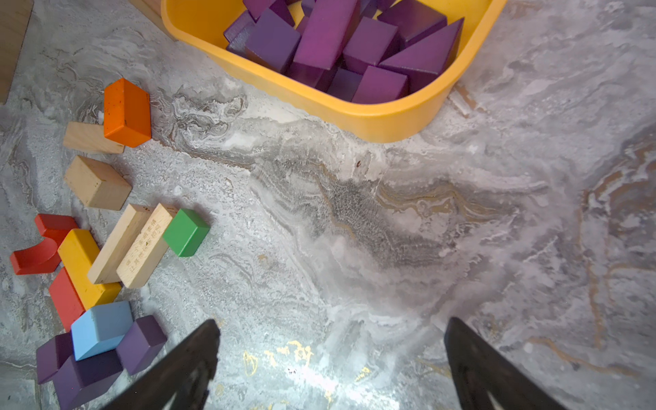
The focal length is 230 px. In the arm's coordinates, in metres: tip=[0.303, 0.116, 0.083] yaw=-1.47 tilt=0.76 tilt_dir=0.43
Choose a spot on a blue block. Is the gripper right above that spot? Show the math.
Blue block: pixel (101, 328)
Going straight down, the gripper lands at: (359, 303)
Error right in the picture ~ -0.219 m
Error up in the picture ~ -0.028 m
Picture right, in the arm's axes = (cos(yaw), sin(yaw)) = (cos(-1.47), sin(-1.47)) = (0.101, -0.995)
Picture up, in the arm's axes = (-sin(yaw), cos(yaw)) = (0.995, 0.101)
Move = error right * picture right + error up * picture up = -0.219 * (0.101, -0.995) + (-0.028) * (0.995, 0.101) = (-0.050, 0.215) m
Goal = tip + move = (0.303, 0.116) + (-0.050, 0.215) = (0.253, 0.331) m
Distance to move = sqrt((-0.050)**2 + 0.215**2) = 0.221 m
Lined up (within 0.02 m)? 0.221 >= 0.02, so no
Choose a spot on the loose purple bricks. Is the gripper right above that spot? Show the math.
Loose purple bricks: pixel (142, 342)
Going straight down, the gripper lands at: (359, 303)
Error right in the picture ~ -0.184 m
Error up in the picture ~ -0.038 m
Picture right, in the arm's axes = (cos(yaw), sin(yaw)) = (cos(-1.47), sin(-1.47)) = (0.101, -0.995)
Picture up, in the arm's axes = (-sin(yaw), cos(yaw)) = (0.995, 0.101)
Move = error right * picture right + error up * picture up = -0.184 * (0.101, -0.995) + (-0.038) * (0.995, 0.101) = (-0.056, 0.179) m
Goal = tip + move = (0.303, 0.116) + (-0.056, 0.179) = (0.247, 0.295) m
Distance to move = sqrt((-0.056)**2 + 0.179**2) = 0.188 m
Lined up (within 0.02 m)? 0.188 >= 0.02, so no
